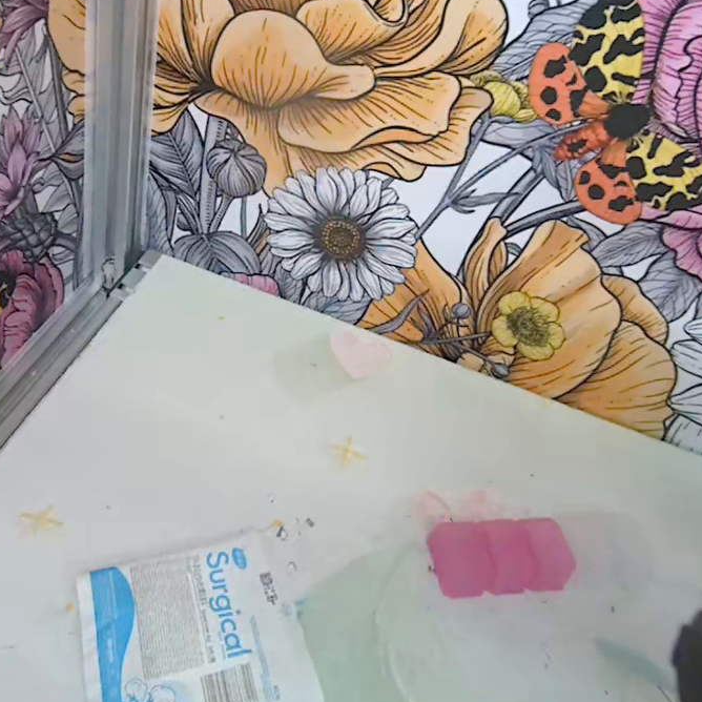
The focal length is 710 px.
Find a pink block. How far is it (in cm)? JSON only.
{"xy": [499, 555], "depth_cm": 43.8}
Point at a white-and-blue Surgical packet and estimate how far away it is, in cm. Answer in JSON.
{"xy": [192, 653], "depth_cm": 36.9}
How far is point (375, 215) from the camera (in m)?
0.572
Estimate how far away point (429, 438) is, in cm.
52.4
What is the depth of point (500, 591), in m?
0.438
